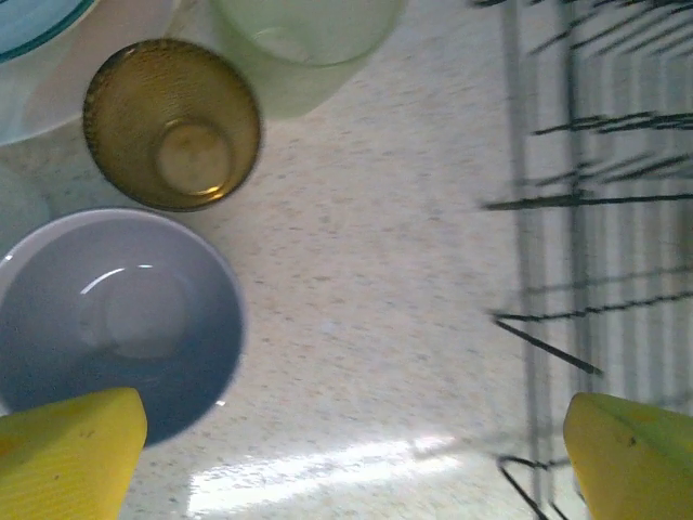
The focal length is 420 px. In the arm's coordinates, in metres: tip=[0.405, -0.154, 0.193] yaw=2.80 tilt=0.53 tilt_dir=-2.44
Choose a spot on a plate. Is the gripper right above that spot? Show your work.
Plate: pixel (31, 17)
Spot straight below the gripper: (273, 307)
Gap right in the picture ~ -0.117 m
Gap up in the picture ~ 0.147 m
Picture right, in the arm's axes = (cos(yaw), sin(yaw)) = (cos(2.80), sin(2.80)) = (-0.942, 0.335)
Picture up, in the arm's axes = (-sin(yaw), cos(yaw)) = (-0.335, -0.942)
Move = gap right * picture right + gap up * picture up = -0.117 * (-0.942, 0.335) + 0.147 * (-0.335, -0.942) = (0.061, -0.178) m
Goal = tip + move = (0.405, -0.154) + (0.061, -0.178) = (0.466, -0.332) m
Distance to move = sqrt(0.061**2 + (-0.178)**2) = 0.188 m
Lined up (within 0.02 m)? 0.188 >= 0.02, so no
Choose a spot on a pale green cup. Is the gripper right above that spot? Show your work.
Pale green cup: pixel (309, 33)
Spot straight below the gripper: (273, 307)
Gap right in the picture ~ 0.023 m
Gap up in the picture ~ 0.176 m
Picture right, in the arm's axes = (cos(yaw), sin(yaw)) = (cos(2.80), sin(2.80)) = (-0.942, 0.335)
Picture up, in the arm's axes = (-sin(yaw), cos(yaw)) = (-0.335, -0.942)
Move = gap right * picture right + gap up * picture up = 0.023 * (-0.942, 0.335) + 0.176 * (-0.335, -0.942) = (-0.081, -0.158) m
Goal = tip + move = (0.405, -0.154) + (-0.081, -0.158) = (0.324, -0.312) m
Distance to move = sqrt((-0.081)**2 + (-0.158)**2) = 0.178 m
Lined up (within 0.02 m)? 0.178 >= 0.02, so no
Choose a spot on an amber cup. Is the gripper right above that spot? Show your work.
Amber cup: pixel (174, 125)
Spot straight below the gripper: (273, 307)
Gap right in the picture ~ -0.057 m
Gap up in the picture ~ 0.109 m
Picture right, in the arm's axes = (cos(yaw), sin(yaw)) = (cos(2.80), sin(2.80)) = (-0.942, 0.335)
Picture up, in the arm's axes = (-sin(yaw), cos(yaw)) = (-0.335, -0.942)
Move = gap right * picture right + gap up * picture up = -0.057 * (-0.942, 0.335) + 0.109 * (-0.335, -0.942) = (0.017, -0.122) m
Goal = tip + move = (0.405, -0.154) + (0.017, -0.122) = (0.422, -0.276) m
Distance to move = sqrt(0.017**2 + (-0.122)**2) = 0.123 m
Lined up (within 0.02 m)? 0.123 >= 0.02, so no
